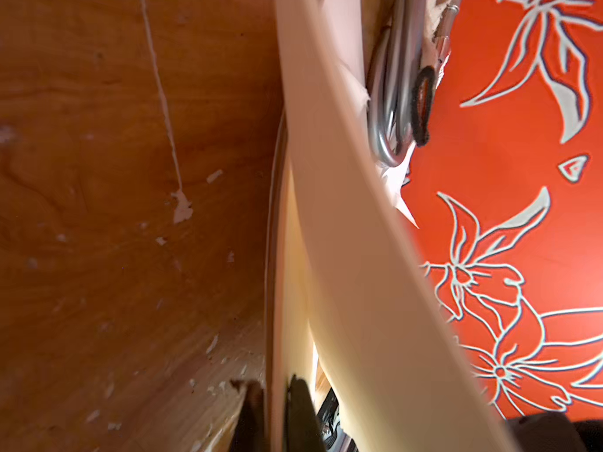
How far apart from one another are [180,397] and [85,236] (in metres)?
0.094

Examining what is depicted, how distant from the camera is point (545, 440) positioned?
178 millimetres

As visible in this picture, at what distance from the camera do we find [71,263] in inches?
3.09

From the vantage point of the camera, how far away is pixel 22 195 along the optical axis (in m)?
0.065

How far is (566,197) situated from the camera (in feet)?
1.935

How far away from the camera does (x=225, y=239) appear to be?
142 millimetres

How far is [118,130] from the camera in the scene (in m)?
0.083

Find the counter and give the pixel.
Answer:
(23, 247)

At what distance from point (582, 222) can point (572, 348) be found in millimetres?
251

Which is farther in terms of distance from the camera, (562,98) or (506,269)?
(506,269)

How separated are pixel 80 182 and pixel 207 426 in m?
0.149

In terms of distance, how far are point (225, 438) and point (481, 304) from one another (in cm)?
68.9

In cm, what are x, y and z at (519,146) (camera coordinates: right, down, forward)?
(39.3, -13.7, 59.7)

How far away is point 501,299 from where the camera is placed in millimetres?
692

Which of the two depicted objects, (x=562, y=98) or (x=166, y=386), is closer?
(x=166, y=386)

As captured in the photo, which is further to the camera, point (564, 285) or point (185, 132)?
point (564, 285)

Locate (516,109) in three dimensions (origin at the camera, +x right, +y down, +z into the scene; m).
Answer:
(0.379, -0.196, 0.585)

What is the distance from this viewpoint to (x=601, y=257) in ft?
1.945

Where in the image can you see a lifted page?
[342, 271]
